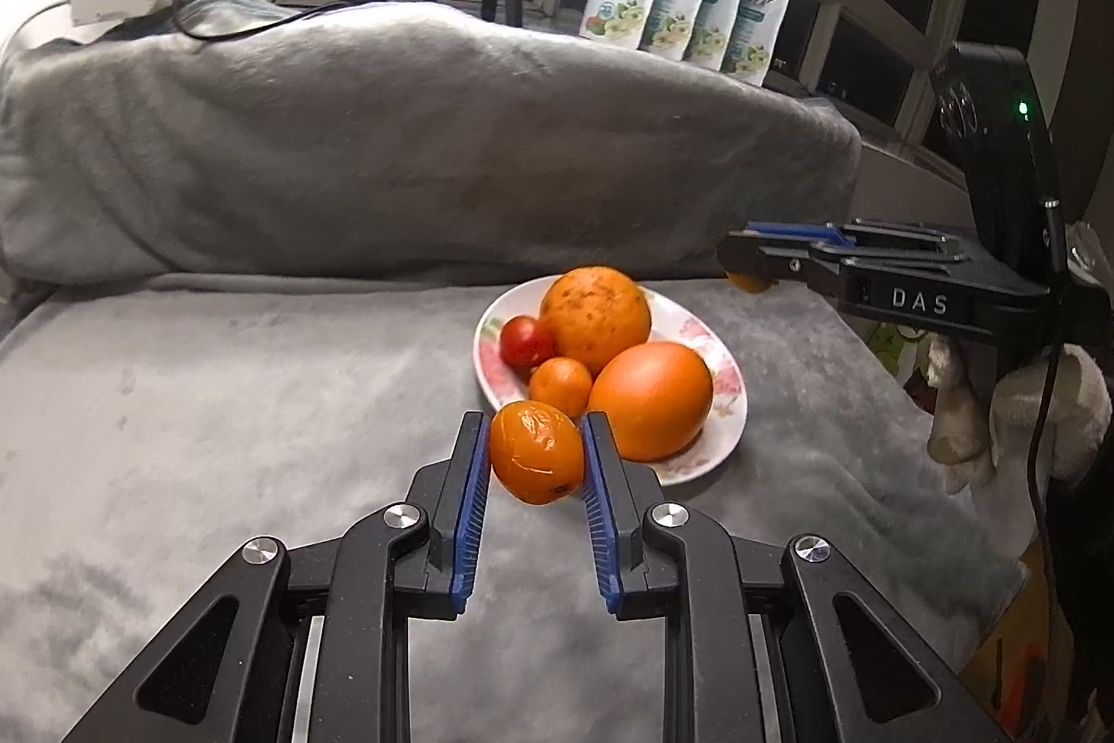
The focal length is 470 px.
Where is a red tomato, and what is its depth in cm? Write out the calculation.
Location: (526, 340)
Edges: (509, 320), (537, 366)
Size in pixels = sqrt((537 - 509)^2 + (366 - 320)^2) = 54 px
Actual size: about 3.2 cm
Depth = focal length * actual size / size in pixels = 470 * 3.2 / 54 = 27.9 cm
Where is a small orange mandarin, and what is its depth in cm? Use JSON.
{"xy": [535, 451], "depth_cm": 10.7}
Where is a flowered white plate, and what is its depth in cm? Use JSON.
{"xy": [730, 390], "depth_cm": 29.4}
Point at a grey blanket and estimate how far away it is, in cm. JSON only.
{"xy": [200, 409], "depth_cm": 22.7}
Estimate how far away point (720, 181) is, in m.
0.397
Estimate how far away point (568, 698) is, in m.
0.150
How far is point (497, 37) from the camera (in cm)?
28.0
